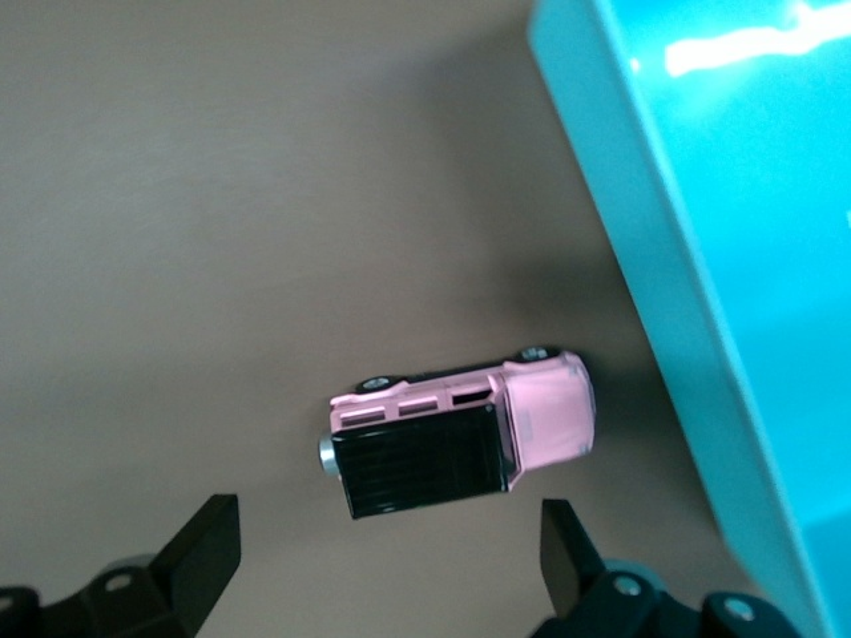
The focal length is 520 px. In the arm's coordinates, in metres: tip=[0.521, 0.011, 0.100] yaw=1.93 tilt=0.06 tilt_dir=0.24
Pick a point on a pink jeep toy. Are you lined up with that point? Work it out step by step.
Pink jeep toy: pixel (432, 437)
Spot straight below the gripper: (403, 431)
Gap right in the picture: about 0.013 m
Gap up in the picture: about -0.004 m
Picture right, in the arm's axes = (cos(yaw), sin(yaw)) = (cos(1.93), sin(1.93)) = (-0.352, 0.936)
Picture up, in the arm's axes = (-sin(yaw), cos(yaw)) = (-0.936, -0.352)
Move = gap right * picture right + gap up * picture up = 0.013 * (-0.352, 0.936) + (-0.004) * (-0.936, -0.352) = (-0.001, 0.014) m
New position = tip + move = (0.521, 0.011) + (-0.001, 0.014) = (0.520, 0.025) m
Distance to move = sqrt((-0.001)^2 + 0.014^2) = 0.014 m
Lined up (within 0.02 m)? 0.014 < 0.02, so yes
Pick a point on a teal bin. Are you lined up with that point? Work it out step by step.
Teal bin: pixel (705, 112)
Spot straight below the gripper: (403, 431)
Gap right in the picture: about 0.144 m
Gap up in the picture: about 0.141 m
Picture right, in the arm's axes = (cos(yaw), sin(yaw)) = (cos(1.93), sin(1.93)) = (-0.352, 0.936)
Picture up, in the arm's axes = (-sin(yaw), cos(yaw)) = (-0.936, -0.352)
Move = gap right * picture right + gap up * picture up = 0.144 * (-0.352, 0.936) + 0.141 * (-0.936, -0.352) = (-0.183, 0.085) m
New position = tip + move = (0.521, 0.011) + (-0.183, 0.085) = (0.338, 0.096) m
Distance to move = sqrt((-0.183)^2 + 0.085^2) = 0.202 m
Lined up (within 0.02 m)? 0.202 >= 0.02, so no
